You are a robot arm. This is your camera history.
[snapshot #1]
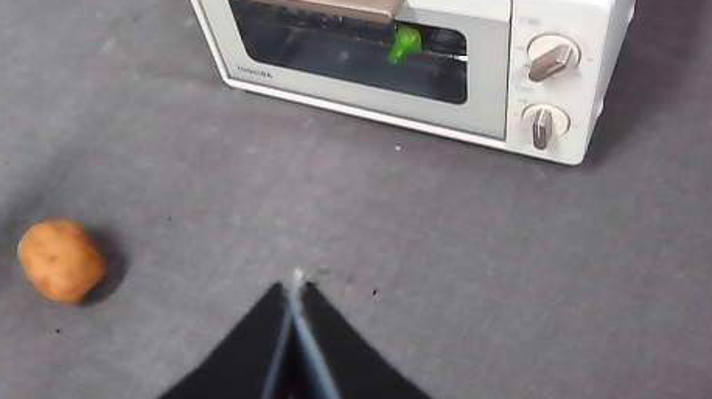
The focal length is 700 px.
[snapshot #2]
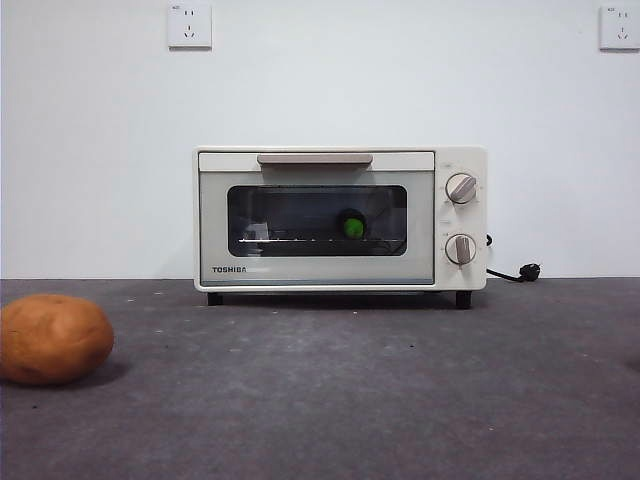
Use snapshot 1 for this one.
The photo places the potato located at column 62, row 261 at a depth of 601 millimeters.
